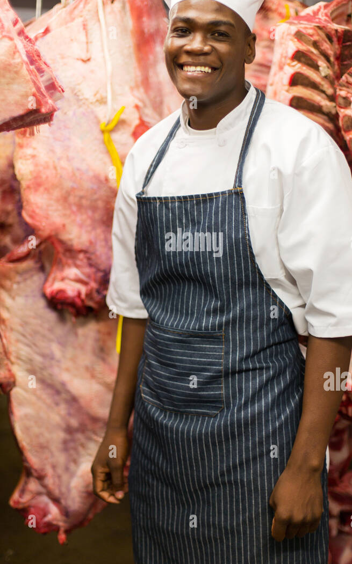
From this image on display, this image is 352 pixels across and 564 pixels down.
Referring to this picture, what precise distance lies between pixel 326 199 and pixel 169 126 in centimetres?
52

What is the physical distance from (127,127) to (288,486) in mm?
1038

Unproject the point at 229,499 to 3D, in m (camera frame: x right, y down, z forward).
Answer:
(0.11, 0.44, 1.41)

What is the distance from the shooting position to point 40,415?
1.90 meters

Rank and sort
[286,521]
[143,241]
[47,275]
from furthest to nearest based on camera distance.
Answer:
[47,275] → [143,241] → [286,521]

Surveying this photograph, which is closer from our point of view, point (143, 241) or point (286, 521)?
point (286, 521)

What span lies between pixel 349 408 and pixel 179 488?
0.50 meters

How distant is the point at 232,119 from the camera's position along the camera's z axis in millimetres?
1473

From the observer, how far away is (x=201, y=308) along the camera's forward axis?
145cm

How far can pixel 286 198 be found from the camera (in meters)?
1.35

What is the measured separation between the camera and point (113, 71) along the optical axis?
1.89m

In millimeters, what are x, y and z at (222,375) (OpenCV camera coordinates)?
(95, 192, 1408)

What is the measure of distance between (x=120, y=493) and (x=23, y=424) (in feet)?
1.08

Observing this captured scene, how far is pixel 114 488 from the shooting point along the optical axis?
177 cm

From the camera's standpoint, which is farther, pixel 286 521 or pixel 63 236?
pixel 63 236

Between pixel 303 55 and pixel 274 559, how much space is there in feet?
4.09

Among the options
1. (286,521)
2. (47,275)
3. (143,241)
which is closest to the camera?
(286,521)

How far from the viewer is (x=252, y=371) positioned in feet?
4.59

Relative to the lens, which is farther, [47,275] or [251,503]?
[47,275]

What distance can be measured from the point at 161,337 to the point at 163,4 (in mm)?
1155

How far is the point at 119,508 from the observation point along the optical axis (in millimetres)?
2798

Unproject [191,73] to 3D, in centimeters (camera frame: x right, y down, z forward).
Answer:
(3, -42, 139)

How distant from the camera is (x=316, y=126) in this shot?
1385mm
